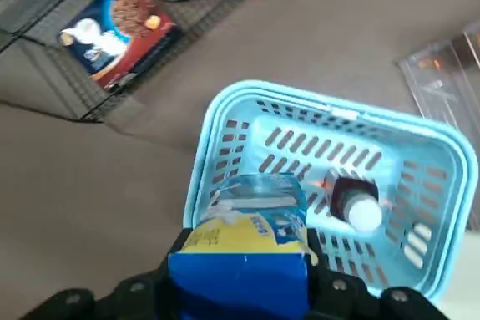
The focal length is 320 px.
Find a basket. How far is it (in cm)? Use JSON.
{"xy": [262, 126], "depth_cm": 55.6}
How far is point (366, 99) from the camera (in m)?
0.544
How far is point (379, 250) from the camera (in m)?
0.507
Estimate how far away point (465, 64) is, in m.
0.524
